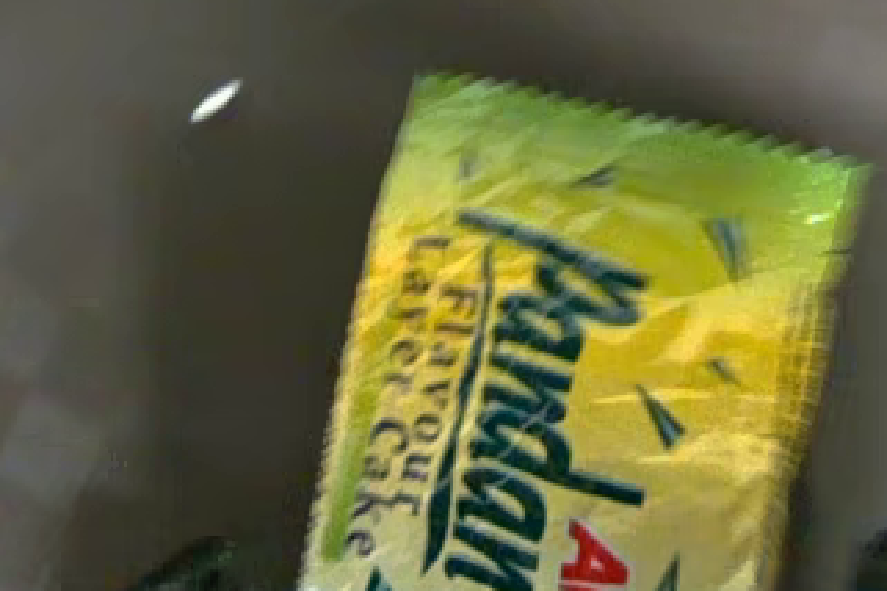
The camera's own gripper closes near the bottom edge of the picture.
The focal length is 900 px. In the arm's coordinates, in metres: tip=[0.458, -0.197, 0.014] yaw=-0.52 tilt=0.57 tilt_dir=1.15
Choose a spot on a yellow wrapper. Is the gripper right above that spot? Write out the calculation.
Yellow wrapper: pixel (606, 263)
Spot straight below the gripper: (545, 581)
Gap right in the picture ≈ 0.007 m
Gap up in the picture ≈ 0.035 m
Picture right, in the arm's axes = (cos(yaw), sin(yaw)) = (cos(-0.52), sin(-0.52)) = (0.868, -0.497)
Picture up, in the arm's axes = (-sin(yaw), cos(yaw)) = (0.497, 0.868)
Move = gap right × picture right + gap up × picture up = 0.007 × (0.868, -0.497) + 0.035 × (0.497, 0.868) = (0.023, 0.027) m
Goal = tip + move = (0.458, -0.197) + (0.023, 0.027) = (0.481, -0.170) m
Length of the move = √(0.023² + 0.027²) = 0.035 m
Lined up (within 0.02 m)? 0.035 ≥ 0.02, so no
